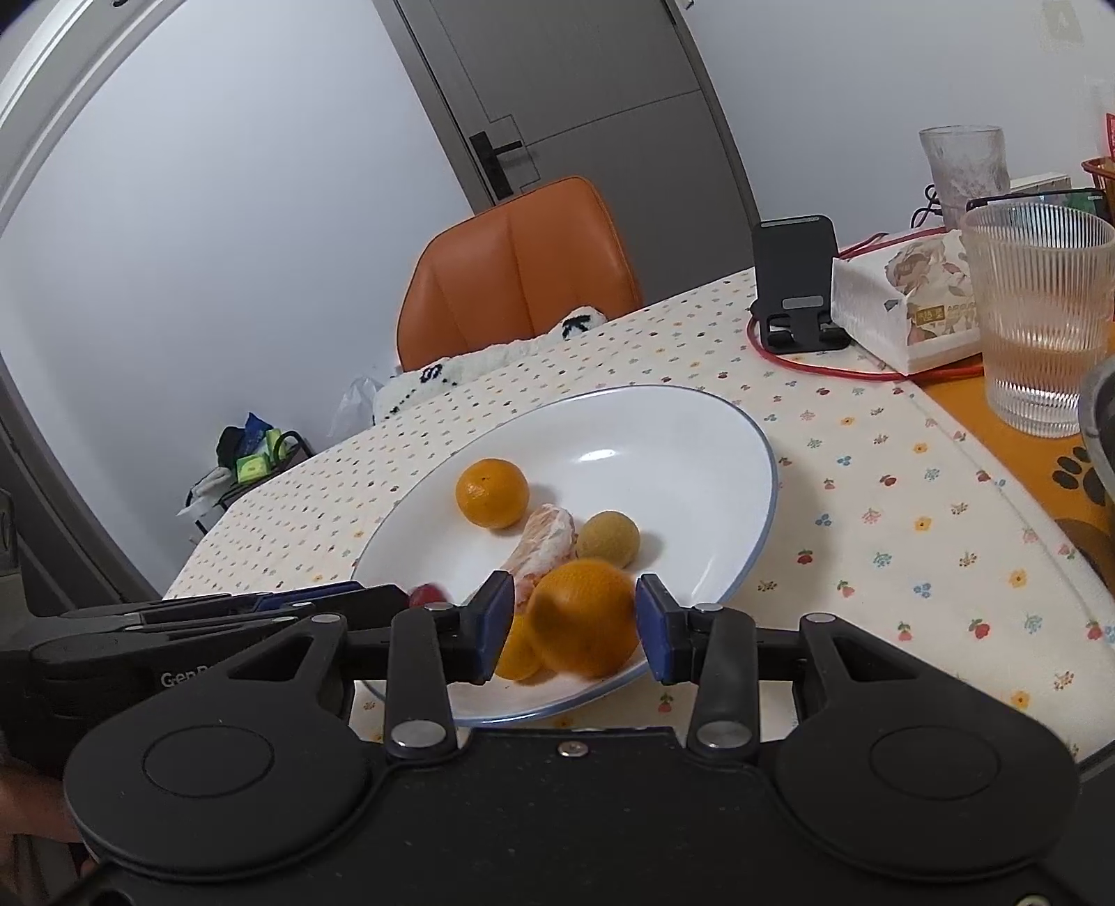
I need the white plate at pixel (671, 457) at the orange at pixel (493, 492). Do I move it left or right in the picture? Left
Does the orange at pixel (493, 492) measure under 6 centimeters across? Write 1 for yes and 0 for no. 1
